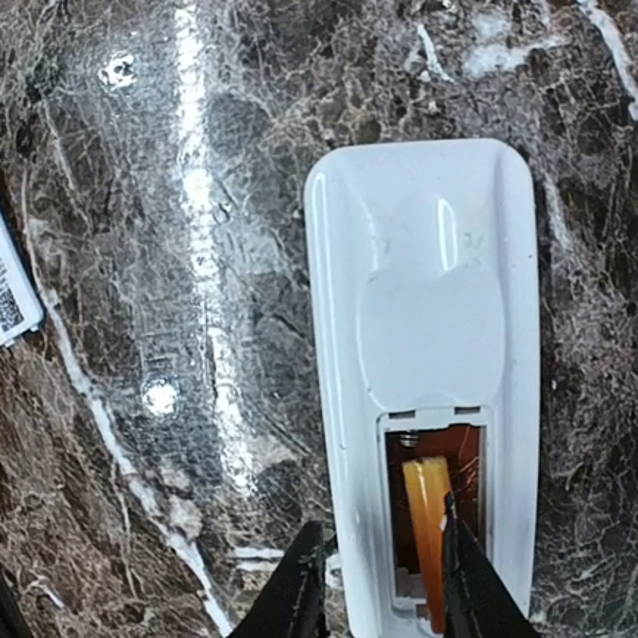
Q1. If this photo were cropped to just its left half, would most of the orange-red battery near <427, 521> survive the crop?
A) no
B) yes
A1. A

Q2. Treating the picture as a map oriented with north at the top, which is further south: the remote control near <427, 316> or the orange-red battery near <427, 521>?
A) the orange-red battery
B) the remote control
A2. A

